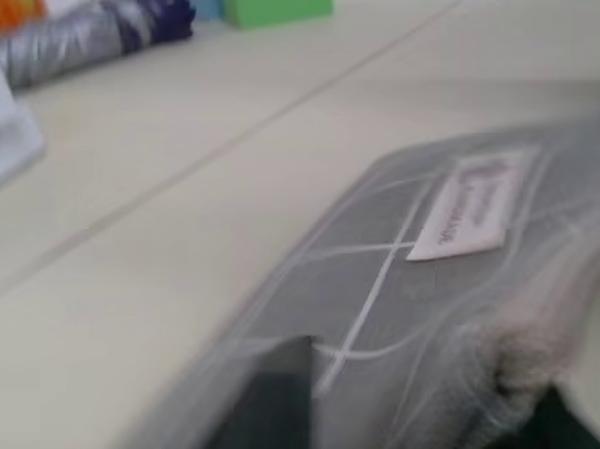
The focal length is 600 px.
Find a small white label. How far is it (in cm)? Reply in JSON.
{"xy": [469, 217], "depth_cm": 15.1}
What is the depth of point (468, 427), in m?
0.068
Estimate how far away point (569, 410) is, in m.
0.068
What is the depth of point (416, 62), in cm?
40.7
